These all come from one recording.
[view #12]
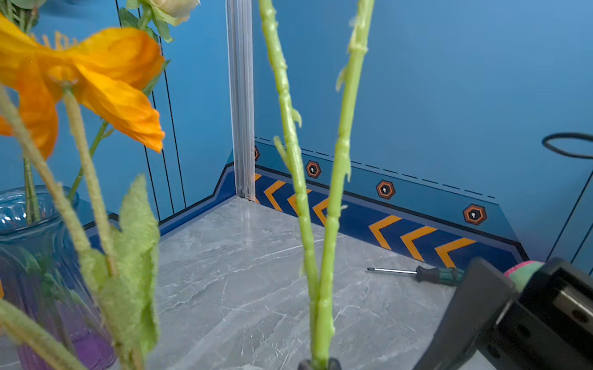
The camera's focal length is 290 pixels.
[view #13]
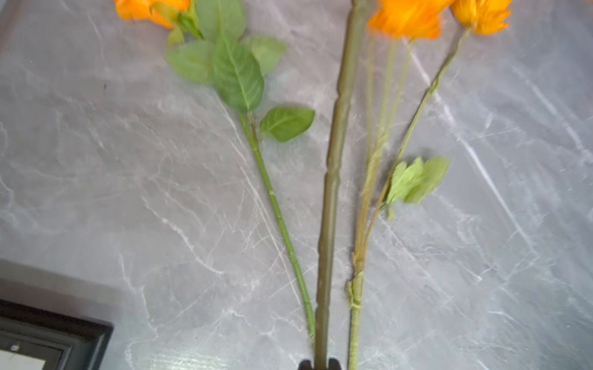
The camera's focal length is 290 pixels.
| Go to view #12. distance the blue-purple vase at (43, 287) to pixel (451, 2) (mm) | 707 |
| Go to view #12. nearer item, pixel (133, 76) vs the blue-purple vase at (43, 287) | pixel (133, 76) |
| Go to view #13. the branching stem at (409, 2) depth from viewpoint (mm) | 253 |
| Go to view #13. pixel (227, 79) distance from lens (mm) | 256 |
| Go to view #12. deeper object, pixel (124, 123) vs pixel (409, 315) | pixel (409, 315) |
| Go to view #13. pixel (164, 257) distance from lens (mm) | 232 |
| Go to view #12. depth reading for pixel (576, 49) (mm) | 448 |
